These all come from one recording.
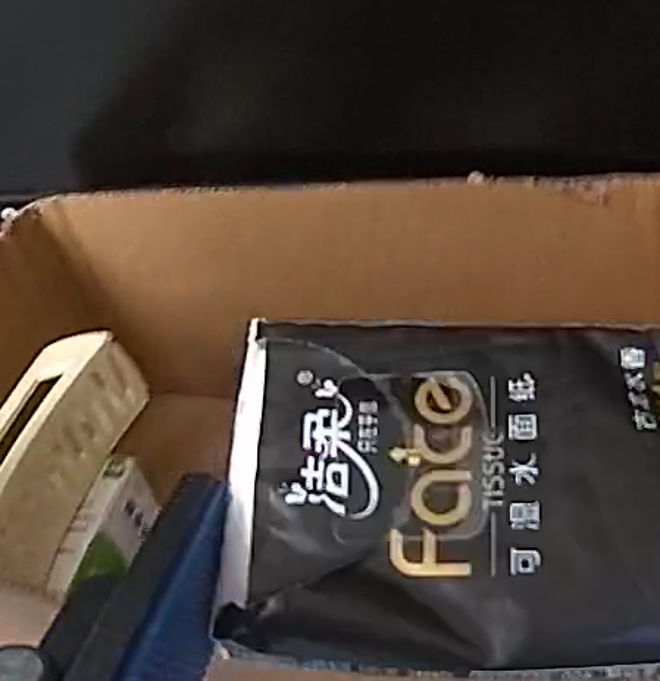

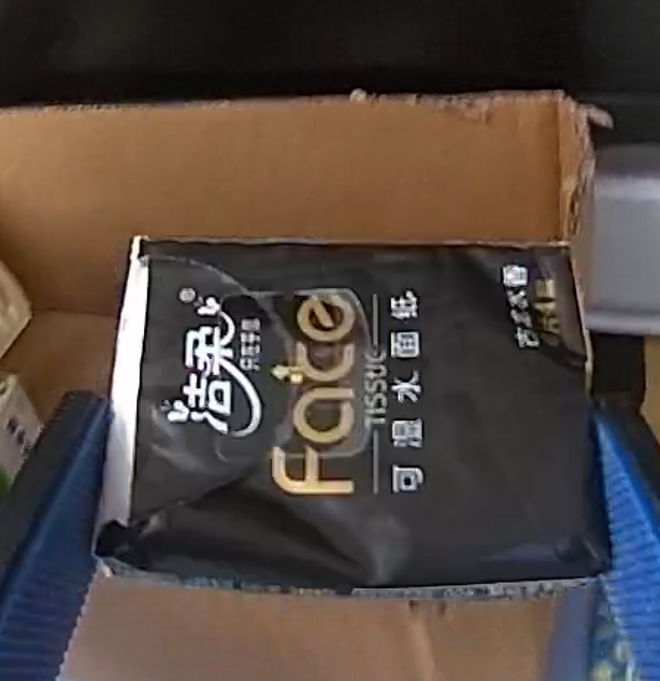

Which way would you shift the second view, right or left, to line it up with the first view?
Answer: Right
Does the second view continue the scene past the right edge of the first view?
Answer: Yes
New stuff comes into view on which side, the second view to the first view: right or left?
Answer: Left
